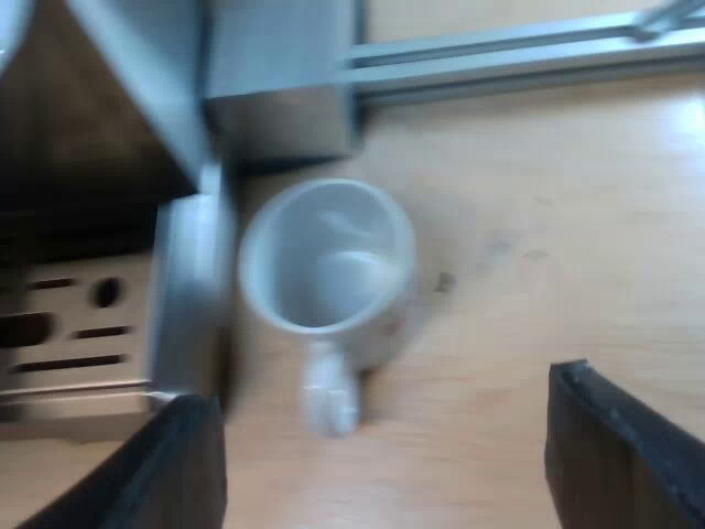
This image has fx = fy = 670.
The direct distance between the metal rail at pixel (518, 54) and the white mug at pixel (327, 271) works out to 180 mm.
From the viewpoint of this photo, the metal rail at pixel (518, 54) is 421 mm away.
In this image, the white mug at pixel (327, 271) is behind the spot at pixel (31, 62) by roughly 122 mm.
Depth-wise, of the spot at pixel (125, 165) and the spot at pixel (311, 144), the nearer is the spot at pixel (125, 165).
distance from the spot at pixel (311, 144) to the spot at pixel (69, 282) is roughly 166 mm
From where the picture was taken, the spot at pixel (69, 282) is about 385 mm away.
From where the picture was taken, the spot at pixel (639, 343) is about 380 mm away.
The spot at pixel (449, 320) appears at a camera distance of 401 mm.
